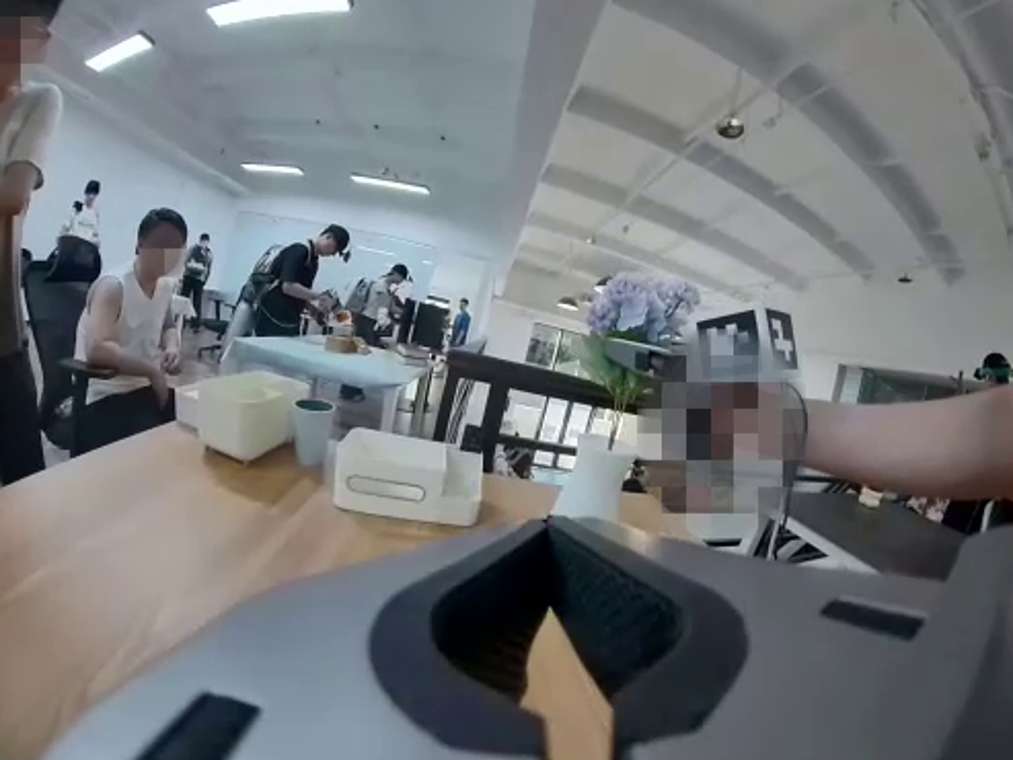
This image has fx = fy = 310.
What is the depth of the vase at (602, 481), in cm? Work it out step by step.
Actual size ≈ 6.9 cm
Endpoints: (569, 473), (621, 486)
Apparent size = √((621 − 569)² + (486 − 473)²) = 54 px
Depth = focal length × actual size ÷ apparent size = 310 × 6.9 ÷ 54 = 39.6 cm
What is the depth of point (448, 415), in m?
0.95
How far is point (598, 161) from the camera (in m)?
3.84
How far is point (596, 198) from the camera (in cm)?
441.7
